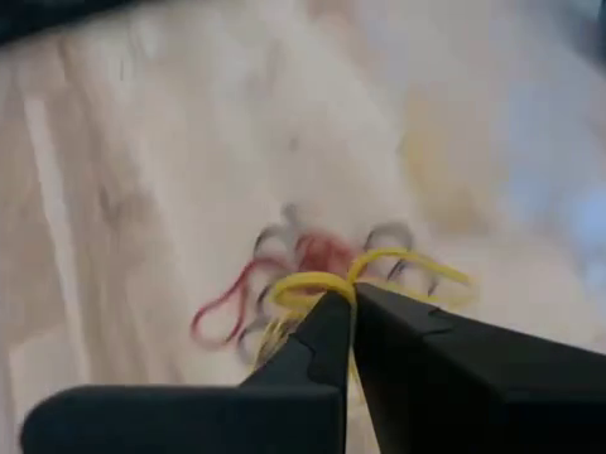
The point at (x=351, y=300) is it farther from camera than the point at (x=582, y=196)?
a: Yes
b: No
b
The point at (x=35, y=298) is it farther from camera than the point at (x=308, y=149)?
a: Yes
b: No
b
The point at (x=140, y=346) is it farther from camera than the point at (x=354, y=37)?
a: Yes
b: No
b
